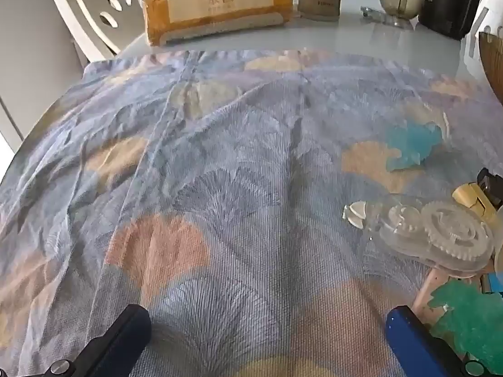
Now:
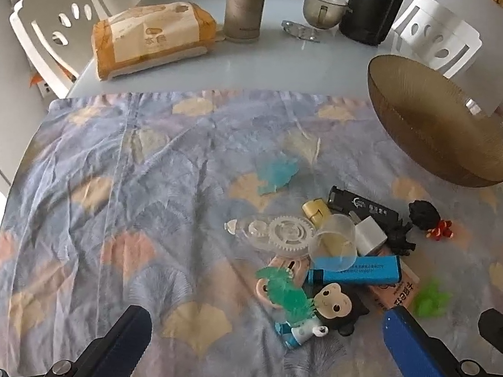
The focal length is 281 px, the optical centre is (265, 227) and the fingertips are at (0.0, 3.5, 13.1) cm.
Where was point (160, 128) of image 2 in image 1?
[227, 81]
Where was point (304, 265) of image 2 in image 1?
[475, 284]
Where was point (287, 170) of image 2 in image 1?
[428, 138]
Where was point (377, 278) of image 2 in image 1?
out of view
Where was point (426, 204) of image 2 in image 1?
out of view
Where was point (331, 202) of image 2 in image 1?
[487, 190]
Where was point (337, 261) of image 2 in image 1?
out of view
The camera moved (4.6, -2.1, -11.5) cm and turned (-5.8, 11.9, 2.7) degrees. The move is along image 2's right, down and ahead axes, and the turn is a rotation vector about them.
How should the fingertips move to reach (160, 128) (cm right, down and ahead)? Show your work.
In image 1: (227, 81)
Lens distortion: large, but it has little effect on this depth
Corrected for the turn = (227, 81) rotated by (5.8, -11.9, -2.7) degrees = (152, 37)
Disparity in y = 37 − 128 = -91 px
Pixels from centre = 37 − 227 = -190 px
Depth = (focal length × move down − pixels from centre × move ahead) / disparity = (281 × (-2.1) − (-190) × (-11.5)) / (-91) = (-590.1 − 2185) / (-91) = -2775.1 / (-91) = 30.5 cm
Right of the camera ≈ -12.6 cm
Down from the camera ≈ -11.9 cm
From the fingertips = (right, down, depth) − fingertips = (-12.6, -11.9, 30.5) − (0.0, 3.5, 13.1) = (-12.6, -15.4, 17.4) cm
If I closed now, would that point be between the fingertips? no
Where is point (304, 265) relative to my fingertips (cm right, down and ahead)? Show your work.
In image 1: (475, 284)
Lens distortion: too large to triangulate
Depth by eye ≈ 24.2 cm
Right of the camera = (x − centre x) × depth / focal length = (304 − 265) × 24.2 / 281 = 3.4 cm
Down from the camera = (y − centre y) × depth / focal length = (265 − 227) × 24.2 / 281 = 3.3 cm
From the fingertips = (right, down, depth) − fingertips = (3.4, 3.3, 24.2) − (0.0, 3.5, 13.1) = (3.4, -0.2, 11.1) cm
If I closed now, would that point be between the fingertips? no
